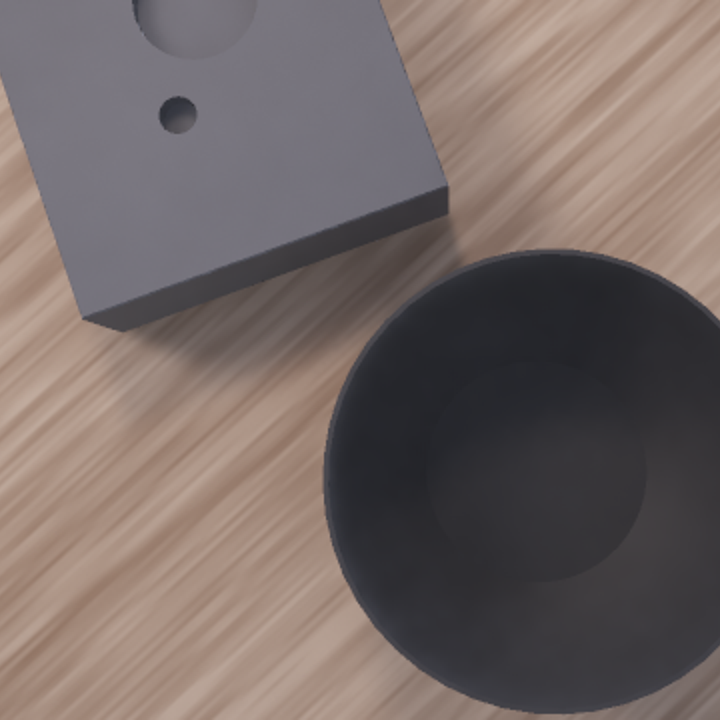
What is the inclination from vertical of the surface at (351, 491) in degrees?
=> 19
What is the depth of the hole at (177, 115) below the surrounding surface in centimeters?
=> 0.5
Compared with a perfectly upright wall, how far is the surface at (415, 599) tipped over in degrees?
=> 29
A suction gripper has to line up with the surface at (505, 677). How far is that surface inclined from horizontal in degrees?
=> 75
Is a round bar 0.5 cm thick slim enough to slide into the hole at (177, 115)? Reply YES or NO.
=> YES
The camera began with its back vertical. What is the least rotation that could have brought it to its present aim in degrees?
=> 83
